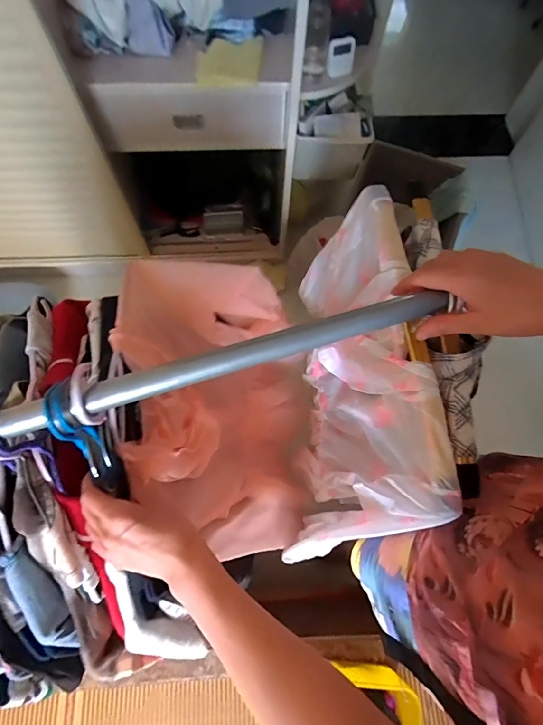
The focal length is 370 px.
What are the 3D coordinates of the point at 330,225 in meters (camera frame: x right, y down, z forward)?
(0.180, -0.416, 1.115)

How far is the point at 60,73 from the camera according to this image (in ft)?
2.405

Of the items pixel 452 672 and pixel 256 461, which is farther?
pixel 256 461

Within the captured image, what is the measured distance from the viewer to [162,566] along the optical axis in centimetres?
34.1

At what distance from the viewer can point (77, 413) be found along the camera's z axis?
307 millimetres

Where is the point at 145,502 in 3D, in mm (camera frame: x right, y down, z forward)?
(-127, 140, 367)

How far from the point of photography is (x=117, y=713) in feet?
2.075

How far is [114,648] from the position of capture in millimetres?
411

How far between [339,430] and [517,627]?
0.440 m

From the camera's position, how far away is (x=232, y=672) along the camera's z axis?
0.301 metres

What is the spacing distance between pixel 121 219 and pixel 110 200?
0.082 m

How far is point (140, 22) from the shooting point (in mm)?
809

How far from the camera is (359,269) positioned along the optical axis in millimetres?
527

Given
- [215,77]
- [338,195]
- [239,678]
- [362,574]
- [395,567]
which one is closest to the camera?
[239,678]

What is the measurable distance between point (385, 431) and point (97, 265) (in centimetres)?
125.2

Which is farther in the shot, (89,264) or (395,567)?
(89,264)

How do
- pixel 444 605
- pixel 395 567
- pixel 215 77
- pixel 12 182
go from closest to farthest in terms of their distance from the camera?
pixel 444 605 < pixel 395 567 < pixel 215 77 < pixel 12 182

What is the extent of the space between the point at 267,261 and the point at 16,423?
1.232 metres

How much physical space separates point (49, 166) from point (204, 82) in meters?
0.453

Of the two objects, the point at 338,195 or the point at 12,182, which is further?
the point at 338,195

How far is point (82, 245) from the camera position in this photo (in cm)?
124.0

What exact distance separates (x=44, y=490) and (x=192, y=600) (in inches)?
7.23

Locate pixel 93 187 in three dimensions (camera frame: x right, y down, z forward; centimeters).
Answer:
(-49.8, -48.7, 102.5)
